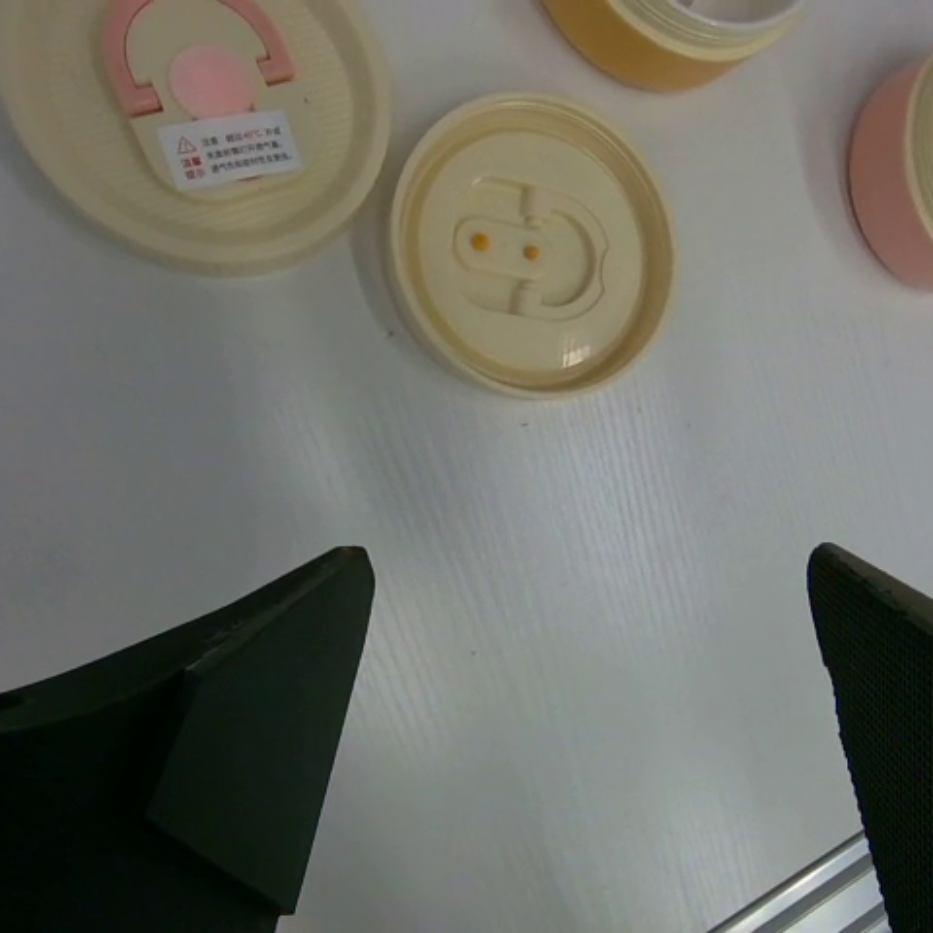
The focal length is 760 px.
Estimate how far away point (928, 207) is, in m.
0.333
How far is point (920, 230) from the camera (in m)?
0.340
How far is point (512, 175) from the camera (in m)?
0.293
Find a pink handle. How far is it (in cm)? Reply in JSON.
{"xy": [137, 98], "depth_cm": 23.3}
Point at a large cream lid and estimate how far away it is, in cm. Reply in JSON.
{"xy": [98, 76], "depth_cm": 23.1}
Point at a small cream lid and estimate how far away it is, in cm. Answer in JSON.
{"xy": [531, 224], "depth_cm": 29.8}
